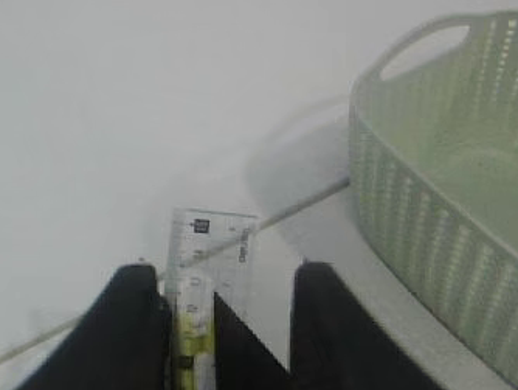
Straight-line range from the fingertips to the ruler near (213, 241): 14.1 centimeters.
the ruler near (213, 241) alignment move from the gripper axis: Left 0.3 centimeters / down 6.1 centimeters.
